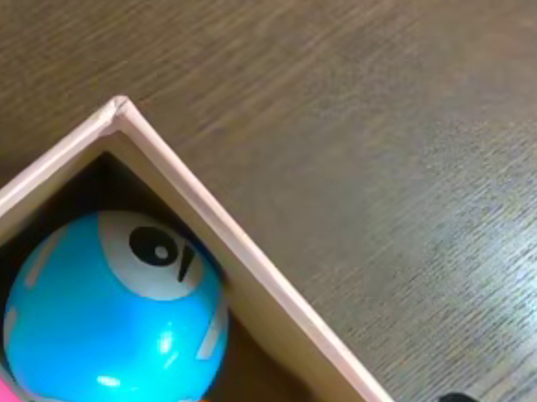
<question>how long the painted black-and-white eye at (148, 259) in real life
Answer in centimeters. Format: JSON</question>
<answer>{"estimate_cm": 2.7}</answer>
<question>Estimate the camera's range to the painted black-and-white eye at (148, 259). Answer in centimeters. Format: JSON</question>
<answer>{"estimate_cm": 14.5}</answer>
